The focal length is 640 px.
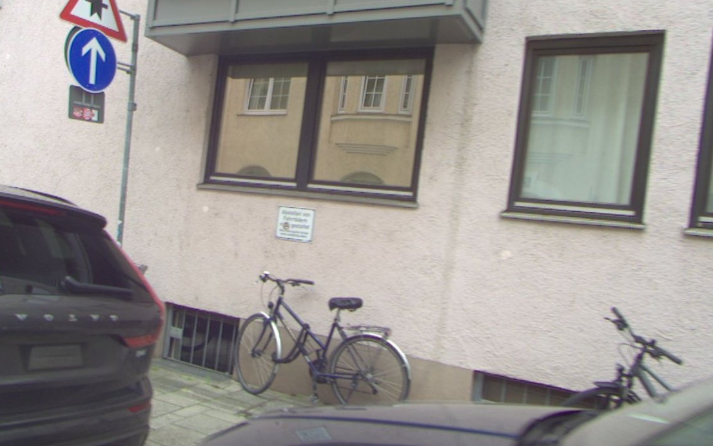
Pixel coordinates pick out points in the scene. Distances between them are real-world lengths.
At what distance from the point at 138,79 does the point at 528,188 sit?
4163 mm

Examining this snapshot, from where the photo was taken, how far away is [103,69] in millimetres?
6076

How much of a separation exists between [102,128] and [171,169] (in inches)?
36.9

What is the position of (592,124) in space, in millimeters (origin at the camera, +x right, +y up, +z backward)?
(1824, 741, -5323)

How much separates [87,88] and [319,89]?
2.27 metres

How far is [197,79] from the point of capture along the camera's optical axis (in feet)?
21.1

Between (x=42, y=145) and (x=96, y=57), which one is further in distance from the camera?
(x=42, y=145)

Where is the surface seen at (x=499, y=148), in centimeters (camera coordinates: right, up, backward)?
(109, 56, -518)

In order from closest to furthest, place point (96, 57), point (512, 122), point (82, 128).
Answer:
point (512, 122), point (96, 57), point (82, 128)

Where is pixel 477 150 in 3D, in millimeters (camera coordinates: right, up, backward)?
(933, 545, -5240)

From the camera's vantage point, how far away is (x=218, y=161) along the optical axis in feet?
21.1

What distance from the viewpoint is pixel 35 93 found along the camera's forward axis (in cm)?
743

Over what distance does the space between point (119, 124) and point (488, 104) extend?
3839 millimetres

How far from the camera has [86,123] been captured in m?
6.50

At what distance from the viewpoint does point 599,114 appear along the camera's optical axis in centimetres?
531

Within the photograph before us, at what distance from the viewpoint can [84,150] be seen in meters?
6.91

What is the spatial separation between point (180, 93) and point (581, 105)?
3.81 m

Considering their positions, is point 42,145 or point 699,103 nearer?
point 699,103

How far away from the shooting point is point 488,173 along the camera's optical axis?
5220 mm

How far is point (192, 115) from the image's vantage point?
6402mm

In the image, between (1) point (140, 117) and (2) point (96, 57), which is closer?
(2) point (96, 57)

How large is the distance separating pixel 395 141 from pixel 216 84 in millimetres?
12084

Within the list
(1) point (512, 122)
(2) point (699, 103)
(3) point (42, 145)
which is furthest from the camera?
(3) point (42, 145)
